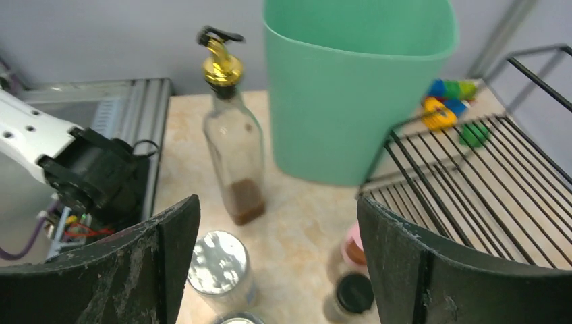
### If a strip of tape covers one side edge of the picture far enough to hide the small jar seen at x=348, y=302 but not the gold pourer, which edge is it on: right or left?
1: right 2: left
1

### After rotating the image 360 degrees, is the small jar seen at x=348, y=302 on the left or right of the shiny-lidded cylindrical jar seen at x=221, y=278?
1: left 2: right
2

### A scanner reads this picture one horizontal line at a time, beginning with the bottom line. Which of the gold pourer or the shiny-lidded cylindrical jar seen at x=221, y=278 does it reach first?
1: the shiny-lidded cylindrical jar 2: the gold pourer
1

